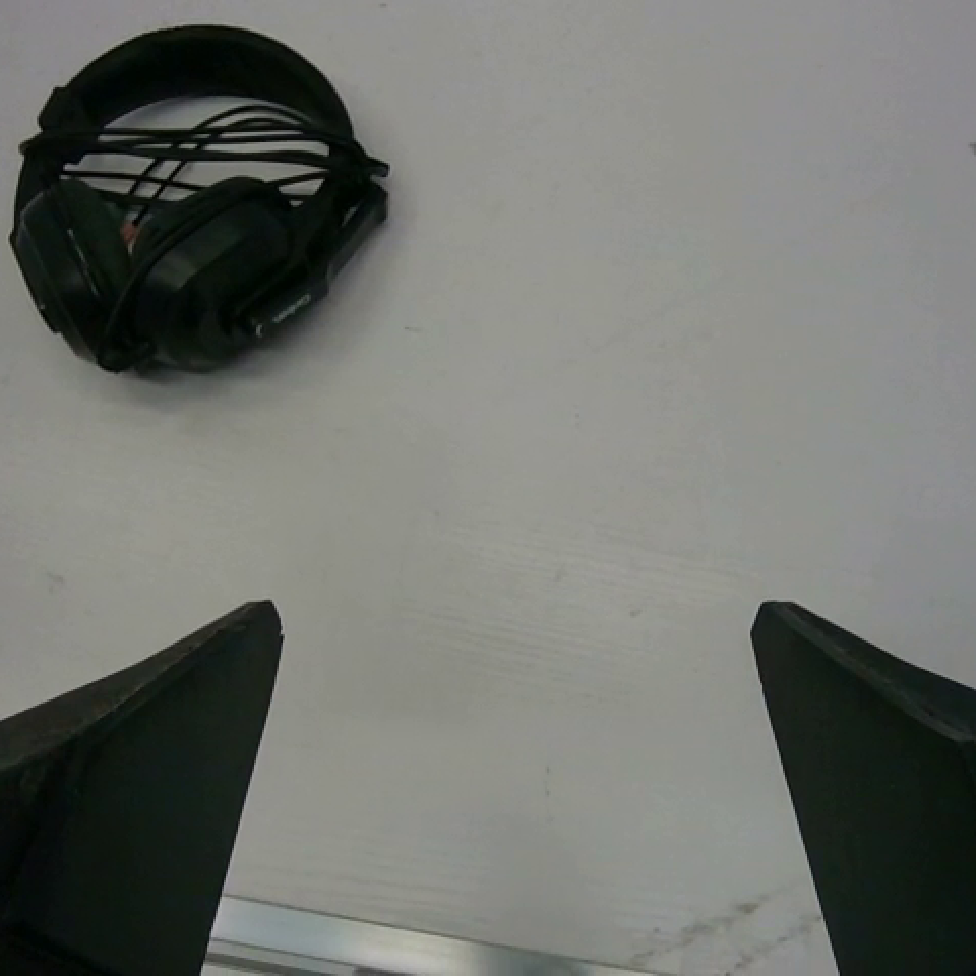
Guess how far the headphones at pixel (151, 269) is from the lens. 0.334m
What lateral offset do the fingertips have to make up to be aligned with the padded earcup at pixel (96, 224)? 0.182m left
The headphones at pixel (151, 269) sideways from the fingers: how far? 0.153m left
